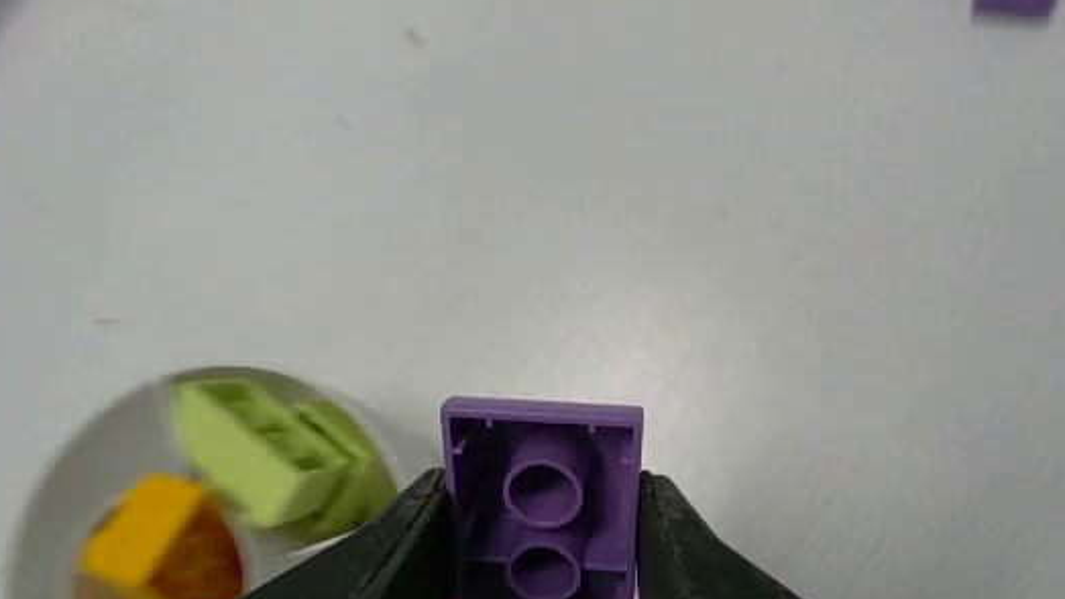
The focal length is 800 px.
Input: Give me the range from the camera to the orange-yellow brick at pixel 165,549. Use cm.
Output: 21.6 centimeters
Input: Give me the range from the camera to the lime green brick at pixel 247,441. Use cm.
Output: 23.5 centimeters
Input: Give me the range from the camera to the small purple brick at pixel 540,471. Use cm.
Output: 13.7 centimeters
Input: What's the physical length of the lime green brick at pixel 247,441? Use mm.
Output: 55 millimeters
